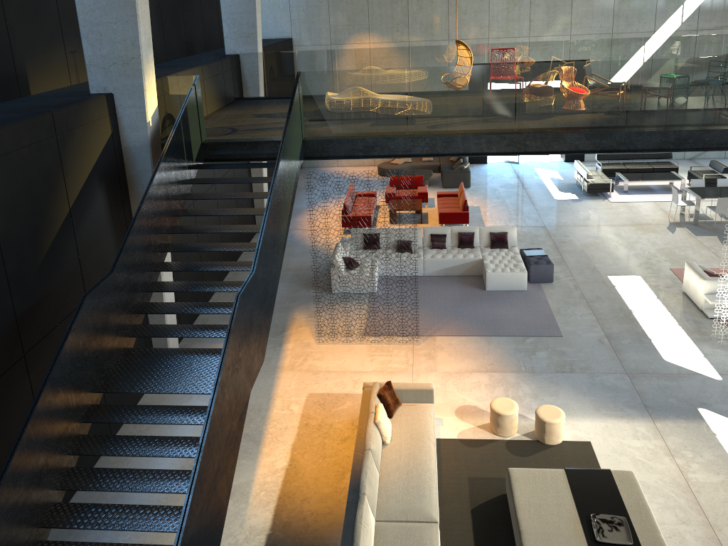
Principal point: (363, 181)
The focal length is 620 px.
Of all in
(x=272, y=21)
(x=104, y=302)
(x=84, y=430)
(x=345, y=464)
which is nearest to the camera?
(x=84, y=430)

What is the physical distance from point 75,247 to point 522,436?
6.67 metres

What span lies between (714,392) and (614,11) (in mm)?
15200

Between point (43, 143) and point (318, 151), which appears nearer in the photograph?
point (43, 143)

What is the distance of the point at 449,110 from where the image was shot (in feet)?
52.1

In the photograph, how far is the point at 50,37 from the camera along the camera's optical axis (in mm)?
10006

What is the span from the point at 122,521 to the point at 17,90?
624cm

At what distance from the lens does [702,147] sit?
995 cm

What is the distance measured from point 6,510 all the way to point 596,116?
11421 mm

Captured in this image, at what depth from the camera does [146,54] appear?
9.31 metres

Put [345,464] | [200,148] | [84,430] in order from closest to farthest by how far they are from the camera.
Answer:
[84,430]
[345,464]
[200,148]

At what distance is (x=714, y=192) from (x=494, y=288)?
753 centimetres

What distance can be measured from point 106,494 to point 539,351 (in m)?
7.07

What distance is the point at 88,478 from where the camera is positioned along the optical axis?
6382 millimetres

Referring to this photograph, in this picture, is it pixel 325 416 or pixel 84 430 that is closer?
pixel 84 430

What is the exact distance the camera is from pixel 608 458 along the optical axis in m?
8.34

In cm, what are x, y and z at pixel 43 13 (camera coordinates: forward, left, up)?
(985, 506, 265)

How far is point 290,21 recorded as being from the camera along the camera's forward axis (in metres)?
22.4

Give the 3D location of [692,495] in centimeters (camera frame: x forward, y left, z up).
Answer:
(766, -403, -385)

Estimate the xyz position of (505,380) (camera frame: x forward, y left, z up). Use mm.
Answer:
(10112, -2299, -3223)

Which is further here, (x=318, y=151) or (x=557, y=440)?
(x=318, y=151)

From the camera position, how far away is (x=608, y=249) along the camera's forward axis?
1503 centimetres

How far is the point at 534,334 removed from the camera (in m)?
11.4
